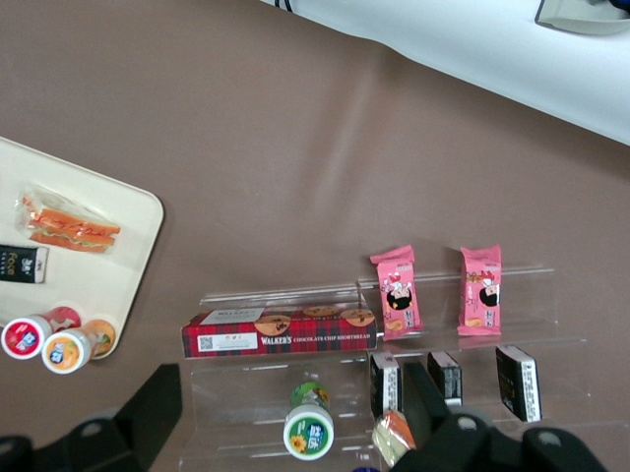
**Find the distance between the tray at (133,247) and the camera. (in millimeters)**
570 millimeters.

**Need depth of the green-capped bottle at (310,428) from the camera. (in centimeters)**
40.6 centimeters.

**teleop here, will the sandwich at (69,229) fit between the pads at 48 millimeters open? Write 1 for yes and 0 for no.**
0

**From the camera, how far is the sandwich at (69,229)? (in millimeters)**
534 millimeters.

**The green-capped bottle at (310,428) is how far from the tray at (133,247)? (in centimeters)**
37.0 centimeters.

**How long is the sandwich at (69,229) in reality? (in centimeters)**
15.8 centimeters.

